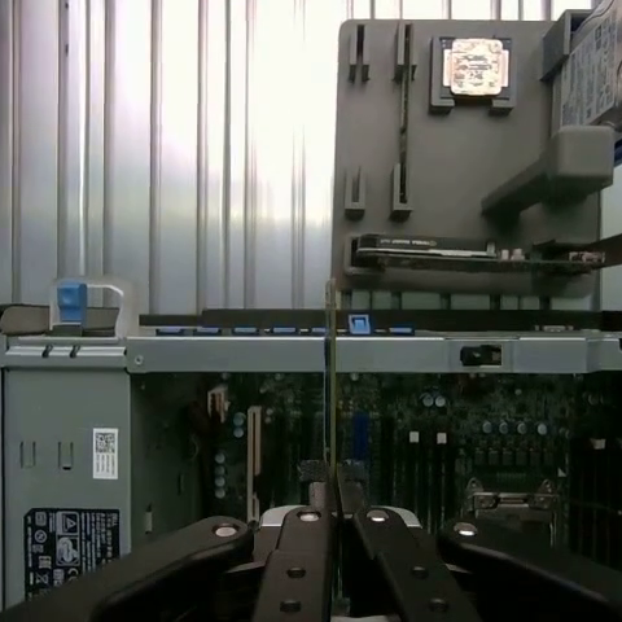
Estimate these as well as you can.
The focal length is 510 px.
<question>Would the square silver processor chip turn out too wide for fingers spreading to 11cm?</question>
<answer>no</answer>
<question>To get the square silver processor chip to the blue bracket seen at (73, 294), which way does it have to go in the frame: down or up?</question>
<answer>down</answer>
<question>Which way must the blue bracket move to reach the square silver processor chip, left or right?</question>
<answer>right</answer>
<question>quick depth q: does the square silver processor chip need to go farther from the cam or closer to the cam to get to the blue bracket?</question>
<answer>closer</answer>
